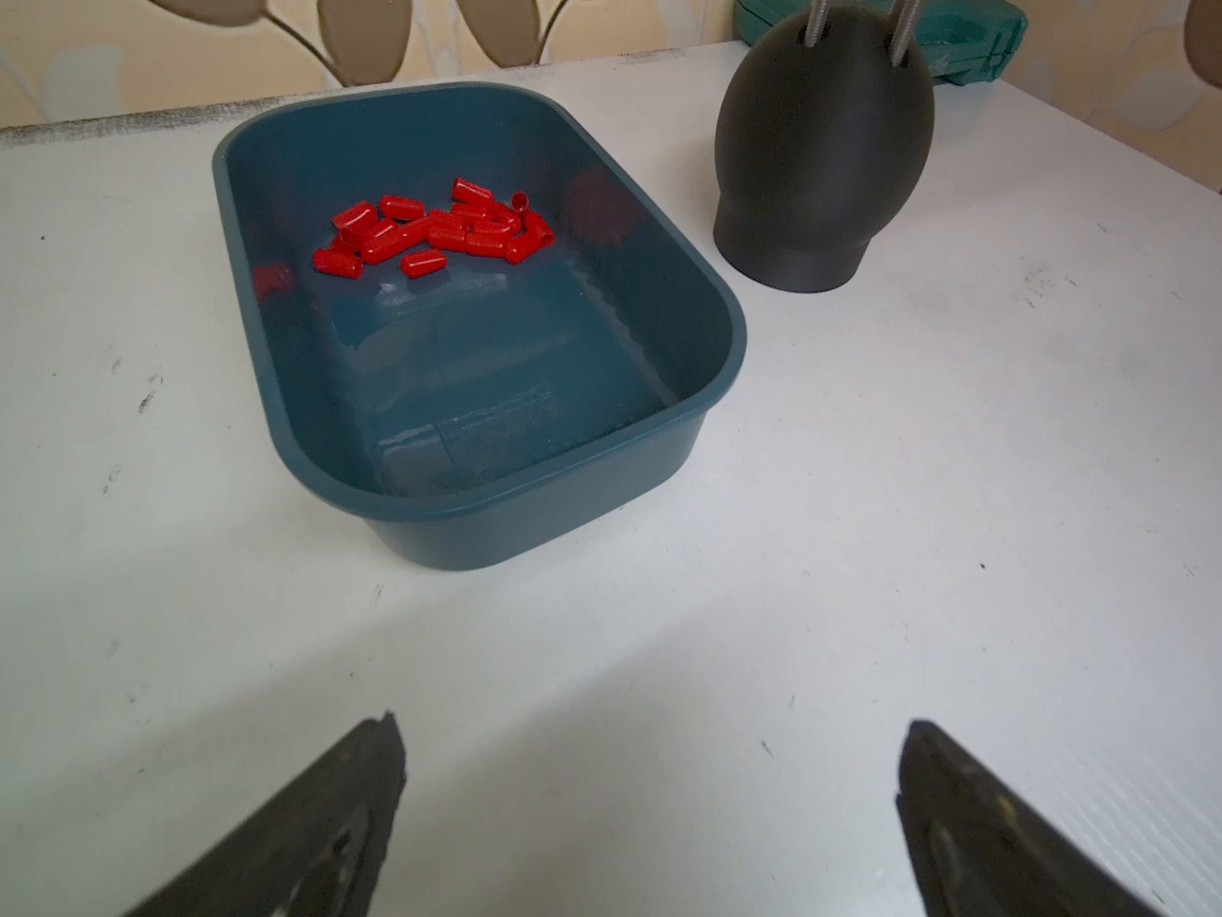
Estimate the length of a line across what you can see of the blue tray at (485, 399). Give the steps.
Actual span ≈ 16.4 cm
Opposite edges: (254, 366), (705, 260)
Apparent span = √((705 − 254)² + (366 − 260)²) = 463 px
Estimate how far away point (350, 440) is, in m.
0.220
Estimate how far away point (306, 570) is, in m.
0.194
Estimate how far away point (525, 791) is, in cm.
16.2
